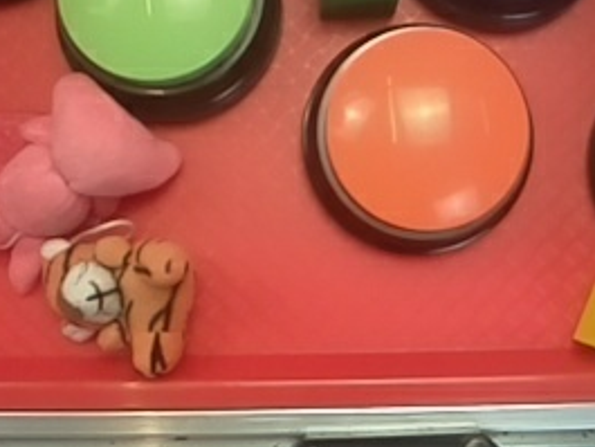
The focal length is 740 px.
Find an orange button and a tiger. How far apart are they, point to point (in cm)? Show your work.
Orange button: at (425, 131), depth ≈ 25.4 cm
Tiger: at (126, 290), depth ≈ 25.6 cm
Offset in the image plane ≈ 11.6 cm
Depth offset = 25.6 − 25.4 = 0.2 cm
Distance = √(offset in the image plane² + depth offset²) = √(11.6² + 0.2²) = 11.6 cm
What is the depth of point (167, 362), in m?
0.262
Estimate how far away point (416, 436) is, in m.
0.270
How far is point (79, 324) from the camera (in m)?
0.264
